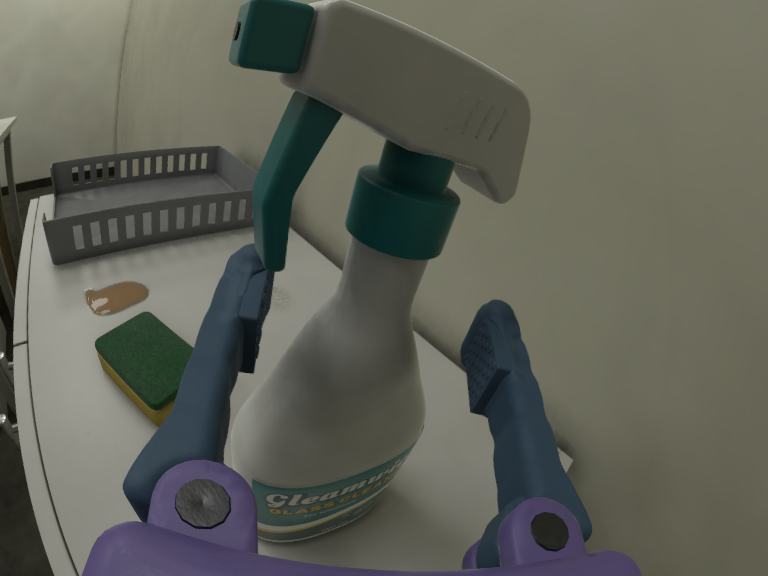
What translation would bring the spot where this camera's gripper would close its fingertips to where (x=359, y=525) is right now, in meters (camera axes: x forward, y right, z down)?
(0.082, -0.014, 0.160)

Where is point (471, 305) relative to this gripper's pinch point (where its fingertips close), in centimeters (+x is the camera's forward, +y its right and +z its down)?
(24.6, 9.7, 1.2)

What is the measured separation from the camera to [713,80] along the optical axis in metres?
0.17

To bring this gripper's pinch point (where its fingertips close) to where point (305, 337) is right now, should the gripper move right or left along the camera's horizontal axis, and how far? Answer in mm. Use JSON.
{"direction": "left", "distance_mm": 26}

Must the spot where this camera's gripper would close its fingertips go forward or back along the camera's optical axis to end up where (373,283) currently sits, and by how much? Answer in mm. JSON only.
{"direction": "back", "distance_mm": 23}

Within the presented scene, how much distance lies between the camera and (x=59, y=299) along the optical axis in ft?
0.94

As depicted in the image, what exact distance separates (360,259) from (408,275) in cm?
1.6

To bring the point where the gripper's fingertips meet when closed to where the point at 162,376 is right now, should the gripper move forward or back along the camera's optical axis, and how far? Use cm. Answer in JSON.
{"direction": "forward", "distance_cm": 10.0}

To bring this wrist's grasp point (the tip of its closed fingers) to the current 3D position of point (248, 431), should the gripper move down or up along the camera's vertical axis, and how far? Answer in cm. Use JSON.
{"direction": "down", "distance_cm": 5.3}

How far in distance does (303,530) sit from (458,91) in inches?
8.95

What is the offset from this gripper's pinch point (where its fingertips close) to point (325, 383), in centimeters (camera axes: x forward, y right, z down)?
(-1.1, -1.7, 2.7)

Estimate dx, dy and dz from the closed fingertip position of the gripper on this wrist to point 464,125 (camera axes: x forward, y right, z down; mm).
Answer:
(-46, 25, -51)

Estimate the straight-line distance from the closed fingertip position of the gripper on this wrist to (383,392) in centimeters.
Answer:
3.3

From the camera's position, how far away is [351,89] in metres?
0.07

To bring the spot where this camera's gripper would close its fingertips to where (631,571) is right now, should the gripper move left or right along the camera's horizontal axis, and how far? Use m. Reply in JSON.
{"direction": "right", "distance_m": 0.044}

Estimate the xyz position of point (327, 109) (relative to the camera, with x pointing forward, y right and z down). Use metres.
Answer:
(0.074, -0.013, -0.040)

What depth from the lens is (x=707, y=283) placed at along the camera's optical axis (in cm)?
21.0

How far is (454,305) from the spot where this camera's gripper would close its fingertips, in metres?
0.27

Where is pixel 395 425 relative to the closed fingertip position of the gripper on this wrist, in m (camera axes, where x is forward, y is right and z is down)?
(0.020, 0.009, 0.055)

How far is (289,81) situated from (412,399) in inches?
5.32
